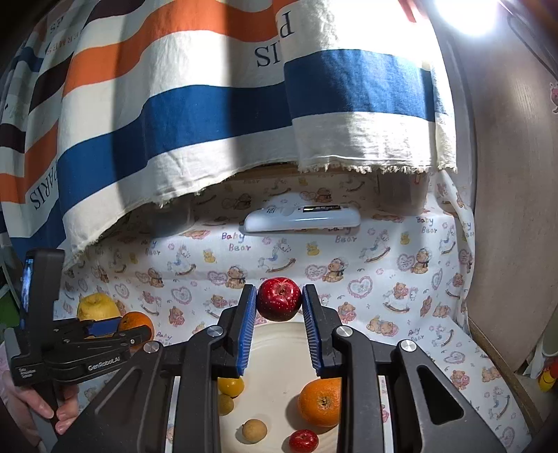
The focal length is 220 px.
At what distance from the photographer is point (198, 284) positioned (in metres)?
0.287

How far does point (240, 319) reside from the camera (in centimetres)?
8.4

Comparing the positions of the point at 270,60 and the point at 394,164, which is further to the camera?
the point at 270,60

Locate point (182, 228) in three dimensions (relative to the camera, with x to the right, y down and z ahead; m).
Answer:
(-0.142, -0.010, 0.291)

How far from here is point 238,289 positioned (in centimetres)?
28.6

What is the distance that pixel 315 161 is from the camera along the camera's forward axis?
0.626 feet

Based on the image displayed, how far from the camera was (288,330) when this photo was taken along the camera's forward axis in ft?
0.857

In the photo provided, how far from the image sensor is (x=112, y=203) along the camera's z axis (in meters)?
0.197

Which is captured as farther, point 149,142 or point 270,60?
point 270,60

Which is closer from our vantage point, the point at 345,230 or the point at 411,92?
the point at 411,92

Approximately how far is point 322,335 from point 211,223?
275mm

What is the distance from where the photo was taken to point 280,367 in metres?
0.218

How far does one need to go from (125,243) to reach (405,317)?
0.439 metres

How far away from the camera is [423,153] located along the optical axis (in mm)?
169

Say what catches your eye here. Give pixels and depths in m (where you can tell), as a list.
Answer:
- red tomato [303, 440]
- striped towel [209, 105]: 0.189 m
- red apple [279, 298]: 0.117 m
- yellow tomato [231, 385]: 0.175 m

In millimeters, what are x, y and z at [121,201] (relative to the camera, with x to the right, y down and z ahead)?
(-197, -42, 211)

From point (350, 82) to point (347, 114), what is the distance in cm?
3.1

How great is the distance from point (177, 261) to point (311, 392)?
9.10 inches
